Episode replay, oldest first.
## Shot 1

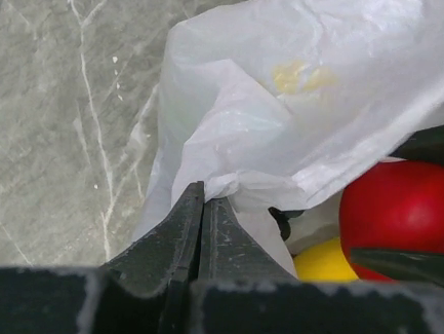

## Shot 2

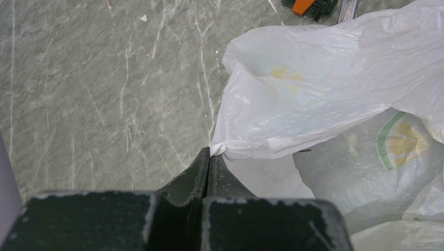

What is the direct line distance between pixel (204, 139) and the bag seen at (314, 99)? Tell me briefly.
Estimated: 18.8 centimetres.

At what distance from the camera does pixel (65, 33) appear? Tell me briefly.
Somewhere near 38.6 centimetres.

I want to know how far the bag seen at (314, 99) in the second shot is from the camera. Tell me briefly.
About 16.6 centimetres from the camera.

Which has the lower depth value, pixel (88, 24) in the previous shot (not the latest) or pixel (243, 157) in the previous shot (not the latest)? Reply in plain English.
Pixel (243, 157) in the previous shot (not the latest), by the look of it.

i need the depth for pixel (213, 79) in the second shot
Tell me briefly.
32.9 centimetres or so.

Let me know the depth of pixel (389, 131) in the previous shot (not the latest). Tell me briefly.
15.2 centimetres, roughly.

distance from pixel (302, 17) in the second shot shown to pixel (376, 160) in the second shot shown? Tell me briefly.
~21.3 centimetres

